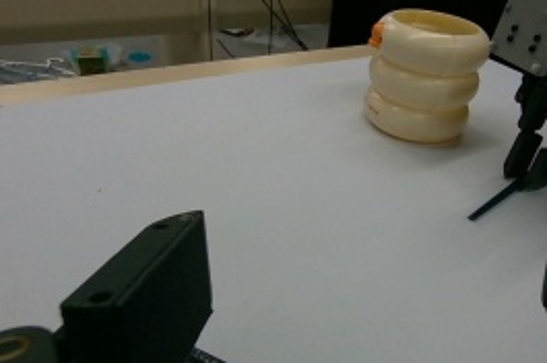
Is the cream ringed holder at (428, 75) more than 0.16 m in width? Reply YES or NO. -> NO
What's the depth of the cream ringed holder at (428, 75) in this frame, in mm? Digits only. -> 372
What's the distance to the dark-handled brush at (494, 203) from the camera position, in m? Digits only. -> 0.349
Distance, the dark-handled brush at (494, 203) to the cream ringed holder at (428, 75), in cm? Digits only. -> 11.9
